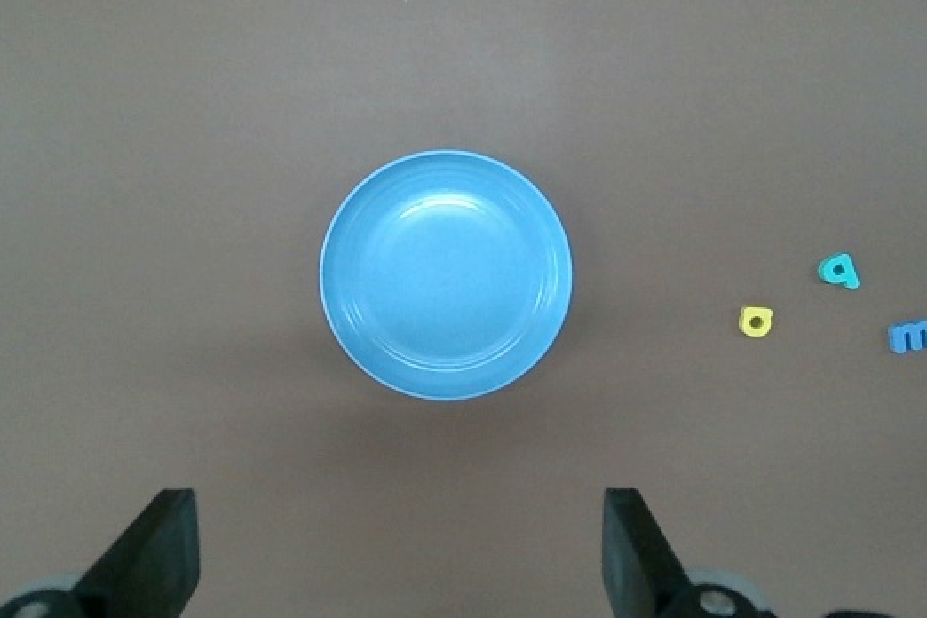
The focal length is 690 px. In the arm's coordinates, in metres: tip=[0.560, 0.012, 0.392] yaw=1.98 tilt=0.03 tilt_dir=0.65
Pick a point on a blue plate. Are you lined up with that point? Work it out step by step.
Blue plate: at (446, 253)
Where the gripper would land: (430, 263)
Error right in the picture ≈ 0.013 m
Error up in the picture ≈ 0.009 m
Picture right, in the arm's axes = (cos(yaw), sin(yaw)) = (cos(1.98), sin(1.98)) = (-0.398, 0.917)
Picture up, in the arm's axes = (-sin(yaw), cos(yaw)) = (-0.917, -0.398)
Move = error right × picture right + error up × picture up = 0.013 × (-0.398, 0.917) + 0.009 × (-0.917, -0.398) = (-0.013, 0.008) m
New position = tip + move = (0.560, 0.012) + (-0.013, 0.008) = (0.547, 0.020) m
Length of the move = √((-0.013)² + 0.008²) = 0.015 m
Lined up (within 0.02 m)? 0.015 < 0.02, so yes
